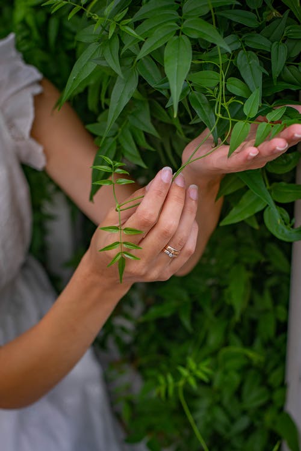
What gripper opening do I need for the small sprig at x=118, y=208? (Unit: cm) Format: JSON -> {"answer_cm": 5.3}
What gripper opening do I need for the green leaf at x=177, y=65? (Unit: cm) Format: JSON -> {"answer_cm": 2.6}
What length does the small sprig at x=118, y=208 have? (Unit: cm) Format: JSON -> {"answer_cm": 14.6}
Estimate the camera's range to the small sprig at x=118, y=208. (Unit: cm) Format: JSON -> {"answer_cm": 89.9}
Tell me the distance between the camera and the green leaf at x=177, y=65. (Unit: cm) Format: JSON -> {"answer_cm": 78.3}
What is the longest measurement of the green leaf at x=177, y=65? (Unit: cm) Format: JSON -> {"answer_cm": 8.3}
